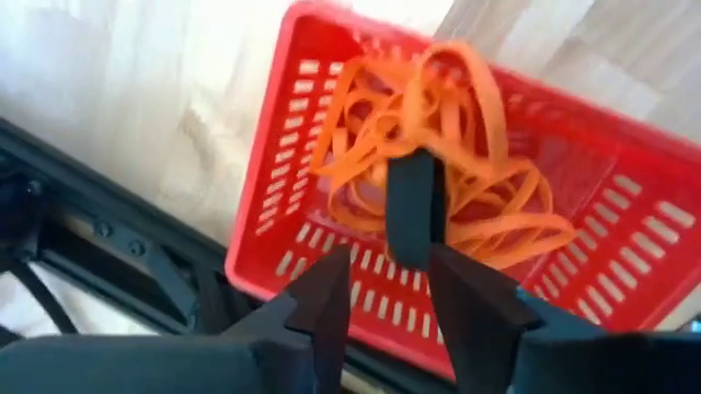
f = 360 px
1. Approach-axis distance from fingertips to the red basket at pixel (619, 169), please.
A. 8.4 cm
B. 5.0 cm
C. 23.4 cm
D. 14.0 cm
B. 5.0 cm
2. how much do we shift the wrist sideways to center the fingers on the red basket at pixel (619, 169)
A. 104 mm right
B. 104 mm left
A. 104 mm right
